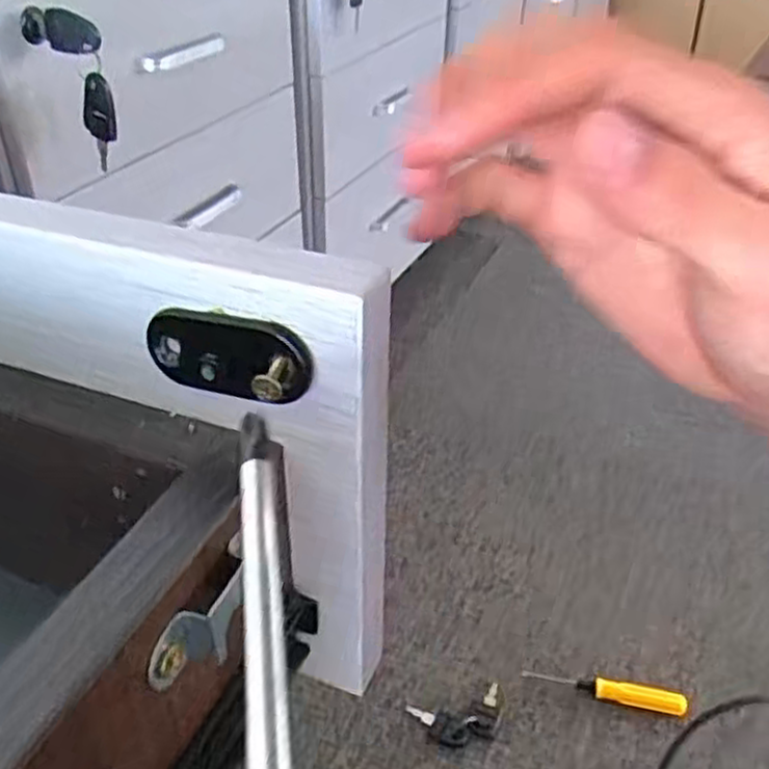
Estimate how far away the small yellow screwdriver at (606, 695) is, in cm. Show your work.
Opposite edges: (521, 672), (689, 707)
True size across the line of sight ~ 14.0 cm
Size in the image = sqrt((689 - 521)**2 + (707 - 672)**2) = 172 px
Focal length ~ 800 px
Distance from the camera = focal length * true size / size in the image = 800 * 14.0 / 172 = 65.1 cm
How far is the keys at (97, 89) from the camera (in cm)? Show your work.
Opposite edges: (20, 15), (108, 166)
True size across the line of sight ~ 11.4 cm
Size in the image = sqrt((108 - 20)**2 + (166 - 15)**2) = 175 px
Distance from the camera = focal length * true size / size in the image = 800 * 11.4 / 175 = 52.1 cm
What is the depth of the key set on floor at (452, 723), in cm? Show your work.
Opposite edges: (405, 712), (499, 688)
True size across the line of sight ~ 7.8 cm
Size in the image = sqrt((499 - 405)**2 + (712 - 688)**2) = 97 px
Distance from the camera = focal length * true size / size in the image = 800 * 7.8 / 97 = 64.3 cm
